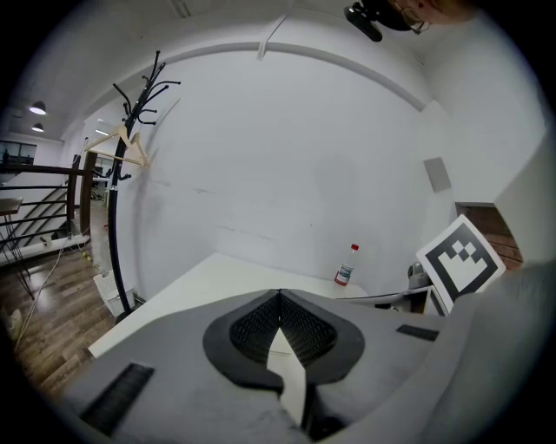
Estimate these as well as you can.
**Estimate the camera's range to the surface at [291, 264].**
I'd say 0.650 m.

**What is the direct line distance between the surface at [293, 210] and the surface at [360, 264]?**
Estimated: 0.483 m.

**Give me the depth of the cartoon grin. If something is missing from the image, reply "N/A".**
N/A

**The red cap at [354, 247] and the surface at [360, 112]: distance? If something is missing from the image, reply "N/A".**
About 0.782 m apart.

